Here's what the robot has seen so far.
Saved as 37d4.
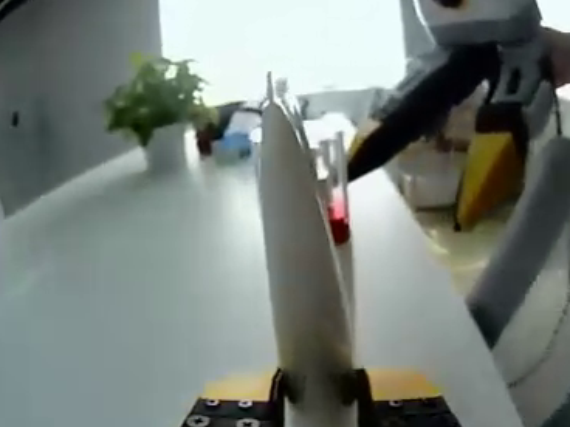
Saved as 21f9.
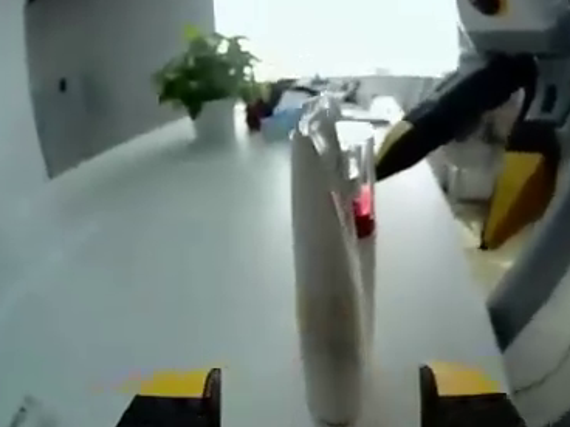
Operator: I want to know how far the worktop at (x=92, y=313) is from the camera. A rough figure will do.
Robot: 299mm.
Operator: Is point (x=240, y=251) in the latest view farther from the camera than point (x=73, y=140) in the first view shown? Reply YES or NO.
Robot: NO.
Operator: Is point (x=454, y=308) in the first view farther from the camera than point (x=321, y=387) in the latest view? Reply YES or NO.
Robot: YES.
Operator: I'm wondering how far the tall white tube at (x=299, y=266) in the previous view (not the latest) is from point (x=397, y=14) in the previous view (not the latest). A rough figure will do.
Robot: 2418mm.
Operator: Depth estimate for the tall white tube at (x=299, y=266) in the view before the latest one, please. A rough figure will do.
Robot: 86mm.
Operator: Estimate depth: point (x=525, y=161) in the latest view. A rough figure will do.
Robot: 131mm.
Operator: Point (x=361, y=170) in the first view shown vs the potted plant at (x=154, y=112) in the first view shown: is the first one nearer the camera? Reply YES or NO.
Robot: YES.
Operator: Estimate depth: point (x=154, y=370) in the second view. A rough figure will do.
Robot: 229mm.
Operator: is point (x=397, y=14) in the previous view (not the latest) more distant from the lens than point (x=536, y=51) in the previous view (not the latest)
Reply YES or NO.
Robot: YES.
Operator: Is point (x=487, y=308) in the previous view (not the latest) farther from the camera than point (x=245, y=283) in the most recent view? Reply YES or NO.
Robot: NO.
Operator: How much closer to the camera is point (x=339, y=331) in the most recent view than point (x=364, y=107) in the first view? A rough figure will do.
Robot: 1962mm.
